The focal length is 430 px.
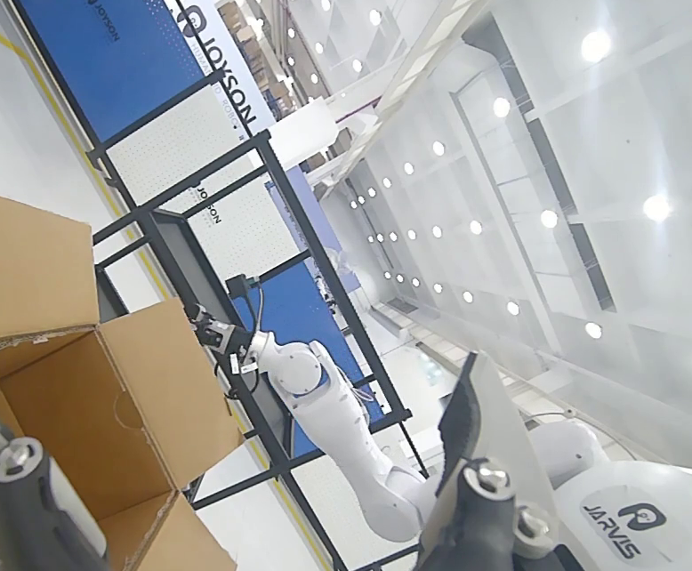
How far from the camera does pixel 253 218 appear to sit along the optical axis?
123.37 inches

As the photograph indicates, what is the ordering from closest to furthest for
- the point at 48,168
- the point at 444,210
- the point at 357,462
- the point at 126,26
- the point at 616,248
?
the point at 357,462
the point at 48,168
the point at 126,26
the point at 616,248
the point at 444,210

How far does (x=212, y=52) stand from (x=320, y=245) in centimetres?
288.1

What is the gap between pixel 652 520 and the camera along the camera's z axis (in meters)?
0.381

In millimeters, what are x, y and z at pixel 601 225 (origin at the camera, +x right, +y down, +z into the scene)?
(2827, -652, 5388)

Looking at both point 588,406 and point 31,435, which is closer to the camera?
point 31,435

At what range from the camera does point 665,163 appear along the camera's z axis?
4625 millimetres

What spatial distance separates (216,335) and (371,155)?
699.7cm

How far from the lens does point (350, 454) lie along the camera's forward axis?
2.347ft

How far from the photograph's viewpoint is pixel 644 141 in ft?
15.330

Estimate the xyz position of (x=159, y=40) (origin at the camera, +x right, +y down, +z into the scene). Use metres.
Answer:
(-1.272, -1.708, 2.912)

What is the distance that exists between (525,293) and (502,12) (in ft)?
11.324

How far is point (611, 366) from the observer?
6008mm

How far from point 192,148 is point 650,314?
5.208 meters

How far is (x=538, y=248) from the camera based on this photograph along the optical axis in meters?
6.128

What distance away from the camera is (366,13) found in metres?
5.660

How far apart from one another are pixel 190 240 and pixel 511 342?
6.601 metres

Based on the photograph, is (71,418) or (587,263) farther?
(587,263)

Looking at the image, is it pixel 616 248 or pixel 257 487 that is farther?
pixel 616 248

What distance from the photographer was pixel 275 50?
20.052 feet

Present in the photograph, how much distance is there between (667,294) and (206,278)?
17.690 ft

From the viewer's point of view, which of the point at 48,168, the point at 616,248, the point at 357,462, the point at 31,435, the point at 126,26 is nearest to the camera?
the point at 31,435

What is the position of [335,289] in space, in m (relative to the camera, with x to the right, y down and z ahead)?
(-0.027, 0.010, 1.128)
